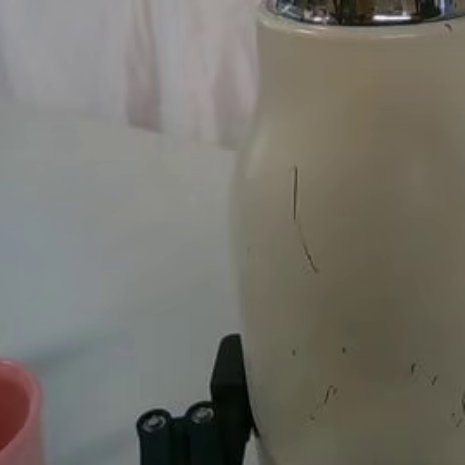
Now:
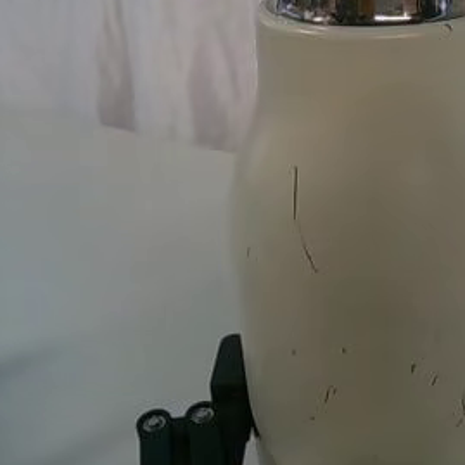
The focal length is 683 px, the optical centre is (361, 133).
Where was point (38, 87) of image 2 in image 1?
[69, 87]
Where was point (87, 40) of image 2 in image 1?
[117, 44]
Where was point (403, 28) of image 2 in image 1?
moved
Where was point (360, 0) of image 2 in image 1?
moved
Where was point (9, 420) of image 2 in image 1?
[61, 408]
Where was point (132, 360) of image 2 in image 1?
[170, 355]
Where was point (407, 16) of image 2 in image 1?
moved
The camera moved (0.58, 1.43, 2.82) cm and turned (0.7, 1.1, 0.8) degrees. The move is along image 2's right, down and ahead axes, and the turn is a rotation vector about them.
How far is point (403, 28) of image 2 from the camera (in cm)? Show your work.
In image 1: it moved, so can't triangulate
Depth ≈ 11.0 cm
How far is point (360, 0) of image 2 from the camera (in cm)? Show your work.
In image 1: it moved, so can't triangulate
Depth ≈ 11.1 cm
